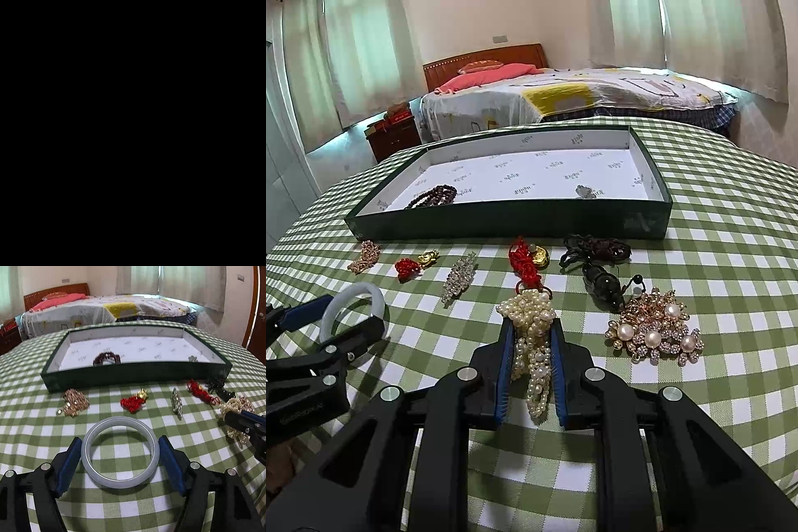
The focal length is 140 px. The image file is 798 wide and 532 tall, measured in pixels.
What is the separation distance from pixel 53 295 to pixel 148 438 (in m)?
2.476

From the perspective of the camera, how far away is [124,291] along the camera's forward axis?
1.694 m

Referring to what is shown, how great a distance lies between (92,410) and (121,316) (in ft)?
2.058

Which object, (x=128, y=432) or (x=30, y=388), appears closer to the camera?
(x=128, y=432)

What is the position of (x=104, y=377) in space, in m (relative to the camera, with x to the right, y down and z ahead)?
(-0.039, -0.029, 0.184)

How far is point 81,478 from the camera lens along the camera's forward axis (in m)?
0.103

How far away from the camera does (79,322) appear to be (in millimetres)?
657

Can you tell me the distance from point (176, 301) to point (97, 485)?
1.994 m

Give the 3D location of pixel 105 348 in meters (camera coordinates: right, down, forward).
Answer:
(-0.060, -0.114, 0.287)

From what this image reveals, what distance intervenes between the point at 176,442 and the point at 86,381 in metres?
0.140

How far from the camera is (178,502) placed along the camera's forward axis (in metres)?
0.091

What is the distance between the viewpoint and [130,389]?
0.632 ft

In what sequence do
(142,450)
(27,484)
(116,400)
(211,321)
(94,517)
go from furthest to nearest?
1. (211,321)
2. (116,400)
3. (142,450)
4. (94,517)
5. (27,484)

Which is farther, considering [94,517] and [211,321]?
[211,321]

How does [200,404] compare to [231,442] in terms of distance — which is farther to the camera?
[200,404]

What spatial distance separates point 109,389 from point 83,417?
0.187 feet

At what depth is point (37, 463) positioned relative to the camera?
105mm

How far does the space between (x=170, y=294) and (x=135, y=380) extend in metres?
1.870

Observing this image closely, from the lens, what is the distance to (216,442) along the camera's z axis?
13.6 centimetres

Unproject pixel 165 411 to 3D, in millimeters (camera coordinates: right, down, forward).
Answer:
(41, 16, 166)

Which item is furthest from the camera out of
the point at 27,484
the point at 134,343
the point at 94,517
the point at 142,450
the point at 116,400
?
the point at 134,343

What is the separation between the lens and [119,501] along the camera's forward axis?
0.300ft

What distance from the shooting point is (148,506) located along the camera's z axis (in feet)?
0.291
